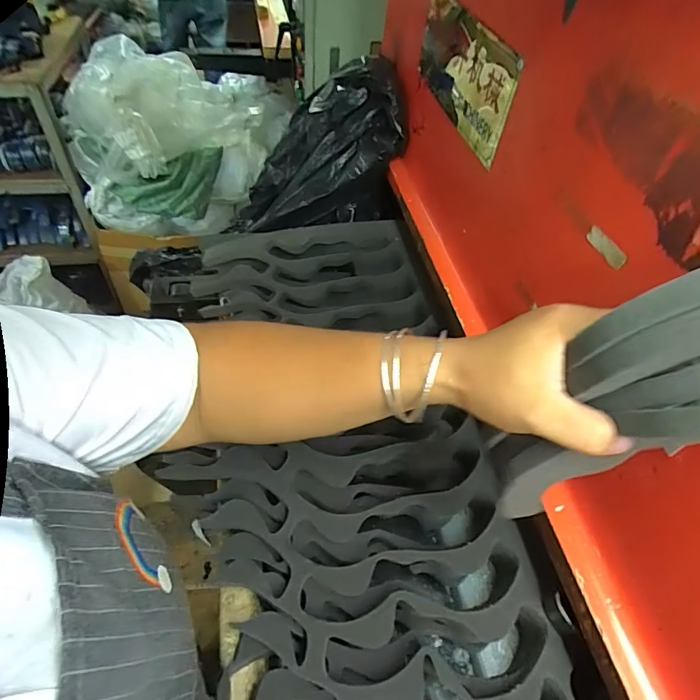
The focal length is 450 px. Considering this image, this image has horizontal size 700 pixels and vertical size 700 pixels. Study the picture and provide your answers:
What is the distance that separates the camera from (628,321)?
0.684 feet

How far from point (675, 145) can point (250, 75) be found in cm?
143.8

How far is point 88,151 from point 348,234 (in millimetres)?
927

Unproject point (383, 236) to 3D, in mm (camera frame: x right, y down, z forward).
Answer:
(54, -184, 728)

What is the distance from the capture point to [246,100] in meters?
1.359

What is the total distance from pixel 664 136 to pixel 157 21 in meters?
2.394

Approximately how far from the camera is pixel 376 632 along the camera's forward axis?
380 mm

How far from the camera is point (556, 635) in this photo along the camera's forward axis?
38.5 centimetres

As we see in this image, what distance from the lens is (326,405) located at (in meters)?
0.309

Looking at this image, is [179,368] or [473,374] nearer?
[473,374]

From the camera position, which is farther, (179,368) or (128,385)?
(179,368)

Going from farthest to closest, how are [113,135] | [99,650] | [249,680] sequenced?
[113,135] → [249,680] → [99,650]

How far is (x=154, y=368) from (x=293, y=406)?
95 mm

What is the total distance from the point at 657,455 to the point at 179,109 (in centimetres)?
133.8

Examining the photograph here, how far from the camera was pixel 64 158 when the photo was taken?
1251 mm

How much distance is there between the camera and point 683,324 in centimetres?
19.6

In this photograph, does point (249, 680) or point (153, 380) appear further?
point (249, 680)

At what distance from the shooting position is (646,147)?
29.3cm

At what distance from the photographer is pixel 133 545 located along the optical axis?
0.871ft

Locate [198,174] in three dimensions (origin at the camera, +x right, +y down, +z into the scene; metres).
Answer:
(-0.448, -0.520, 1.341)

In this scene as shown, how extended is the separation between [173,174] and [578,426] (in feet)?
4.346

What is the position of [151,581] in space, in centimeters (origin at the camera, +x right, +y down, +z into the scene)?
(-11.6, 13.5, 26.5)

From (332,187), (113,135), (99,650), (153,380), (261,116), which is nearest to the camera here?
(99,650)
